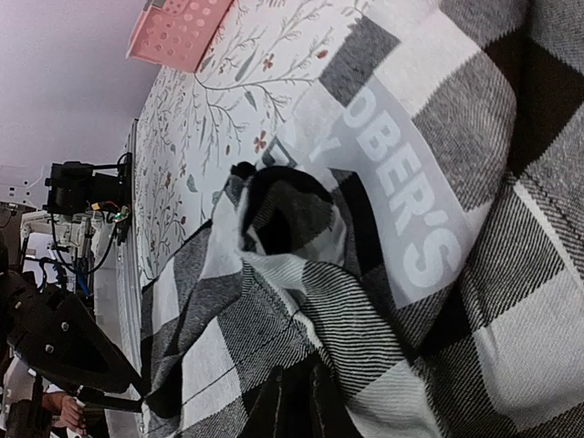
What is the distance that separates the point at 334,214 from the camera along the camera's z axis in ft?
0.36

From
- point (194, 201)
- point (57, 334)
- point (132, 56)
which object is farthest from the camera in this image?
point (132, 56)

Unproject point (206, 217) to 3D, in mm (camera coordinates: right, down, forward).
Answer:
(-65, 0, 226)

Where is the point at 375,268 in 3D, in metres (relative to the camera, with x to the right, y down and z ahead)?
(0.025, 0.015, 0.091)

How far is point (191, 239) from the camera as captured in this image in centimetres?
19.1

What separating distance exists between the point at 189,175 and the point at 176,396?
19.2cm

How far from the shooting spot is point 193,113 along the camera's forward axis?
11.76 inches

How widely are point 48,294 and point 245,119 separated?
7.86 inches

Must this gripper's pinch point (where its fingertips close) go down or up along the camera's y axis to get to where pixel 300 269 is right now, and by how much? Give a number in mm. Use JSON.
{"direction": "up", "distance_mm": 35}

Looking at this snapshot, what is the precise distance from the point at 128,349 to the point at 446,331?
44.1 centimetres

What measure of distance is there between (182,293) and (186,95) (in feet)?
0.83

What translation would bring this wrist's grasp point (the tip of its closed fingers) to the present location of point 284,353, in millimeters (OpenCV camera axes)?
(-5, -7, 4)

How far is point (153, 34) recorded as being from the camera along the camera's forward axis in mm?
270

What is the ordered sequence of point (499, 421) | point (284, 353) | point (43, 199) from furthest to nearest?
point (43, 199), point (284, 353), point (499, 421)

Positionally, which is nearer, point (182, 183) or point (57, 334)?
point (57, 334)

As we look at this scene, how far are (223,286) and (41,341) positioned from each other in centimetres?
14.8

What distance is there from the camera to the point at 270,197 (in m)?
0.12

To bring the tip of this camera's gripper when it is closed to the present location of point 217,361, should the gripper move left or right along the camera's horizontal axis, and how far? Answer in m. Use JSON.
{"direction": "left", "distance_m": 0.033}

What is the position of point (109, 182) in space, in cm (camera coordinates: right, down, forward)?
(-31.9, -6.1, 47.4)

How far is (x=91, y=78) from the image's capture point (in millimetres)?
521

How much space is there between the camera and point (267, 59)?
0.658ft

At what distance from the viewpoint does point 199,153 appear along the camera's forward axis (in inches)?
10.32

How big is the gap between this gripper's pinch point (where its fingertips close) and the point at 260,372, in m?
0.01

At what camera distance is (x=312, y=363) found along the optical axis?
0.09m

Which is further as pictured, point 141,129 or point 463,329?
point 141,129

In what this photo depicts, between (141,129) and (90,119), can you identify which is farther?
(90,119)

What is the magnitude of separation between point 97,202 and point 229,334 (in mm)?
468
